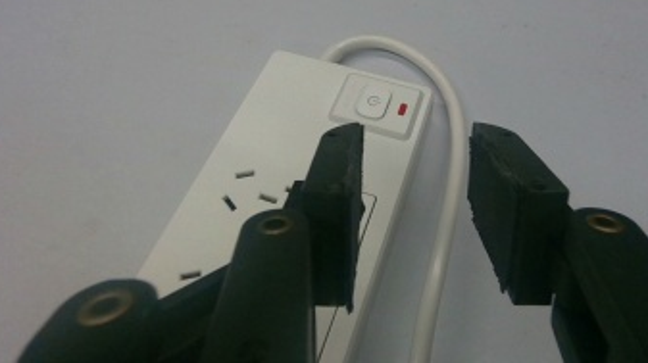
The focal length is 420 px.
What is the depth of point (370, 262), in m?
0.160
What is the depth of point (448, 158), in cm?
20.9
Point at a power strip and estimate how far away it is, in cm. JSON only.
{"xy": [310, 95], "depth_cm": 20.0}
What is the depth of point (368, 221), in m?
0.167
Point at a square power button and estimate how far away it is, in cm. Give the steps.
Location: (375, 102)
Opposite edges: (338, 93), (416, 116)
Span in pixels = sqrt((416 - 338)**2 + (116 - 93)**2) = 81 px
Actual span ~ 3.8 cm
Depth = focal length * actual span / span in pixels = 420 * 3.8 / 81 = 19.7 cm
